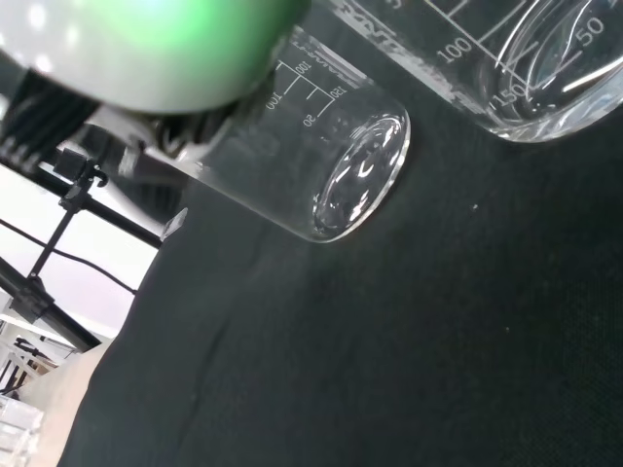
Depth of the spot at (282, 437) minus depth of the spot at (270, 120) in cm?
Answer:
-4.8
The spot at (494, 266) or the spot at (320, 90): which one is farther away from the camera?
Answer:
spot at (320, 90)
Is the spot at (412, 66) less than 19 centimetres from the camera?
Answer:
yes
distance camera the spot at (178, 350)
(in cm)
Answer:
31.8
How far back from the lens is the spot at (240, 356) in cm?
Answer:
24.2
